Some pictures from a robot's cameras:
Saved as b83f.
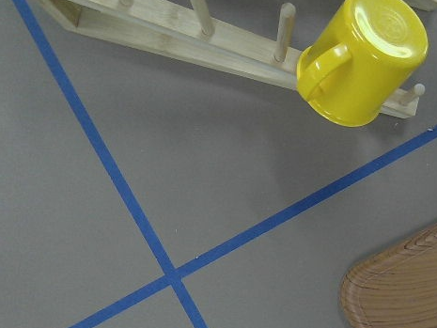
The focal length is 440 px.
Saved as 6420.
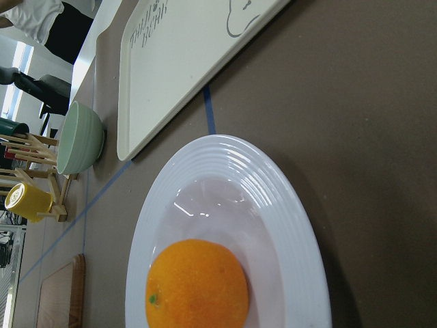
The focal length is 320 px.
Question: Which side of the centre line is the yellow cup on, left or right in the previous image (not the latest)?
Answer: right

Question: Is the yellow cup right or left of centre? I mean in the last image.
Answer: left

